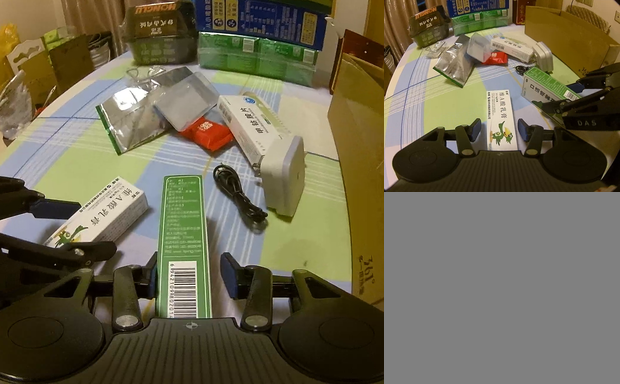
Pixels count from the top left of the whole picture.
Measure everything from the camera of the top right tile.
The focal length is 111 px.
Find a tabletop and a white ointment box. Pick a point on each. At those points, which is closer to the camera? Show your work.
Tabletop: at (443, 103), depth ~ 20.5 cm
White ointment box: at (501, 118), depth ~ 15.1 cm
Depths: 15.1 < 20.5
Closer: white ointment box
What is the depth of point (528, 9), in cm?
30.8
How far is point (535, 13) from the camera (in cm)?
28.7
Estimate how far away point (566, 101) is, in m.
0.119
